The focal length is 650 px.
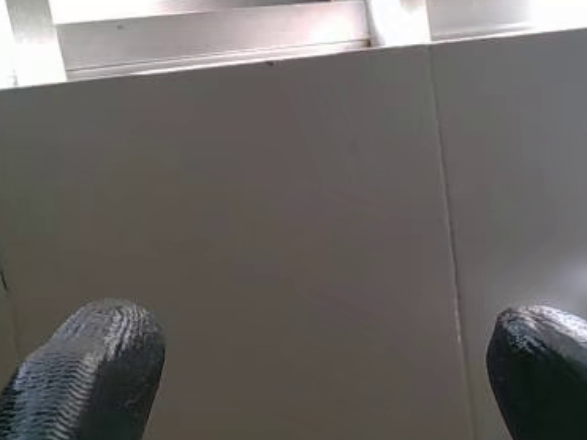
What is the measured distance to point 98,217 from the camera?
0.26m

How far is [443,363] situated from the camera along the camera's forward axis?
337mm

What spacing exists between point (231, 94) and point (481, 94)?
135mm

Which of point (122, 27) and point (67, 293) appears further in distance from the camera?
point (122, 27)

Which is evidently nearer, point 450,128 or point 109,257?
point 109,257

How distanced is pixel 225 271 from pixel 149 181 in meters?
0.05

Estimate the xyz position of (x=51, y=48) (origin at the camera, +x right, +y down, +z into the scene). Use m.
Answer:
(-0.109, -0.077, 0.294)

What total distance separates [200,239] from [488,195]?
0.520 feet

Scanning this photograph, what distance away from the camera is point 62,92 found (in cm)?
24.9

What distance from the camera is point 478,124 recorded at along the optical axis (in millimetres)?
335

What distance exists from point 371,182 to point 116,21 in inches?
6.06

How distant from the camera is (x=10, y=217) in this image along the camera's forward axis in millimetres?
243

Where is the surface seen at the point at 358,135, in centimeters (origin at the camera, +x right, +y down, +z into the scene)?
(3.1, -4.0, 30.6)

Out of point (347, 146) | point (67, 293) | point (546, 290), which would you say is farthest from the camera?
point (546, 290)

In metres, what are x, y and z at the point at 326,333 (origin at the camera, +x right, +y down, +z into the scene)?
(0.016, 0.054, 0.306)

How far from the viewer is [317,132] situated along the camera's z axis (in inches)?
11.68

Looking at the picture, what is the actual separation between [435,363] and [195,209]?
0.505 ft

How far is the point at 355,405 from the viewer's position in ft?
1.03

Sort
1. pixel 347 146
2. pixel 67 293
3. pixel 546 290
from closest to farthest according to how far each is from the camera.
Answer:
1. pixel 67 293
2. pixel 347 146
3. pixel 546 290

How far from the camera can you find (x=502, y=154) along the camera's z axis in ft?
1.12

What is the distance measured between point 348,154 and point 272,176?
1.57 inches

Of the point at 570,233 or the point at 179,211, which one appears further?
the point at 570,233

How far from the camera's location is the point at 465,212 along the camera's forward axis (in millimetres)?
336
